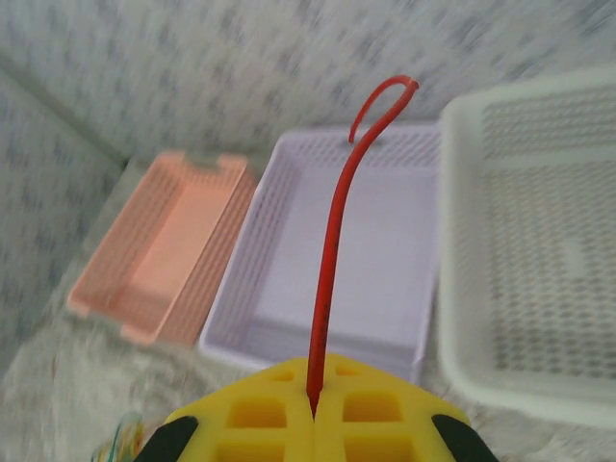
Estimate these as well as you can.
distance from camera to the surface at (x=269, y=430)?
About 60 mm.
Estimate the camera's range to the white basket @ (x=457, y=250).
Its depth is about 375 mm.
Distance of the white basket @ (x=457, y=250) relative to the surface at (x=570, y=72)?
Approximately 245 mm.
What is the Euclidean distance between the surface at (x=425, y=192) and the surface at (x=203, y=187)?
About 400 mm.
